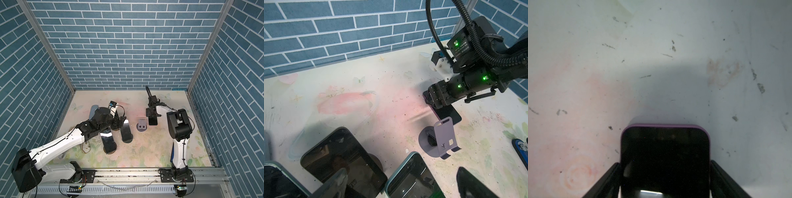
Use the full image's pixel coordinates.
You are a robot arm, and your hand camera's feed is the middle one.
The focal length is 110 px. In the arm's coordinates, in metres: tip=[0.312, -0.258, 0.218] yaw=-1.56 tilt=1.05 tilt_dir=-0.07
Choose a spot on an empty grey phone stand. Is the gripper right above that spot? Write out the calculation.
Empty grey phone stand: at (444, 137)
Going straight down, the gripper lands at: (392, 178)
Offset right in the image: about 0.127 m
Offset up in the image: about 0.083 m
Image right, in the arm's axes = (cos(yaw), sin(yaw)) = (cos(-1.56), sin(-1.56)) = (0.011, -1.000)
Image up, in the arm's axes = (-sin(yaw), cos(yaw)) = (1.000, 0.011)
Move = offset right * image right + offset up * image up = 0.127 * (0.011, -1.000) + 0.083 * (1.000, 0.011) = (0.084, -0.126) m
New position = tip + move = (0.312, -0.258) + (0.084, -0.126) = (0.396, -0.384) m
Length of the move = sqrt(0.084^2 + (-0.126)^2) = 0.151 m
Lined up (within 0.02 m)? 0.151 >= 0.02, so no
